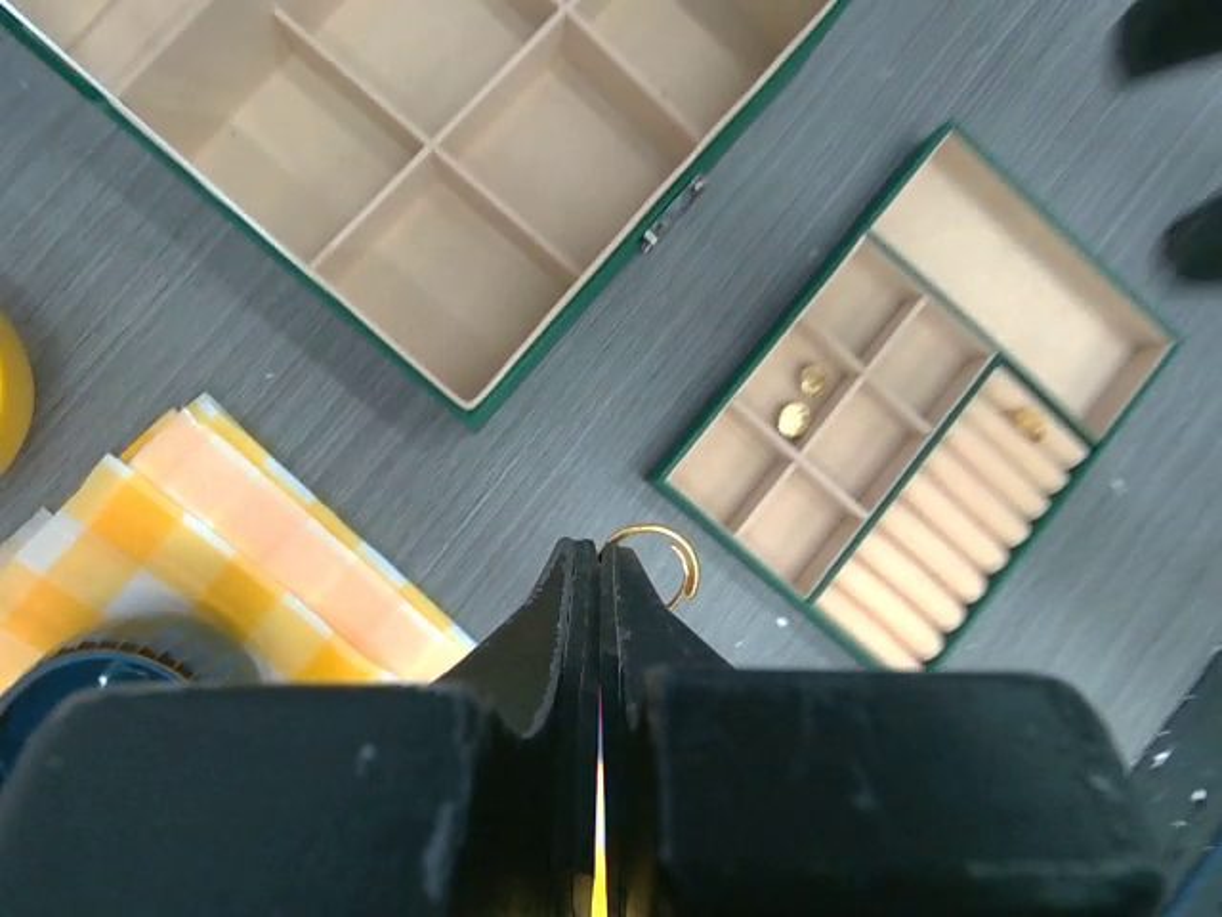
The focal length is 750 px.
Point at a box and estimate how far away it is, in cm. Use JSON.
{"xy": [940, 386], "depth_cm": 35.4}
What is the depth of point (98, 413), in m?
0.31
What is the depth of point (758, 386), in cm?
34.4
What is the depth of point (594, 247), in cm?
33.4
